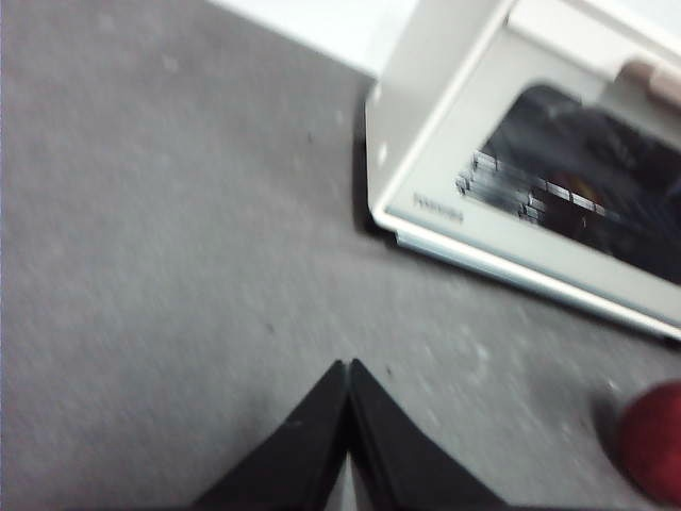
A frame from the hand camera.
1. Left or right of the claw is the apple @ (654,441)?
Right
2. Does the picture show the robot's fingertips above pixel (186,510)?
Yes
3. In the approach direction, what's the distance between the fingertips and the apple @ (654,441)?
12.9 cm
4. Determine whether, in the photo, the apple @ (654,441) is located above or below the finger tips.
Below
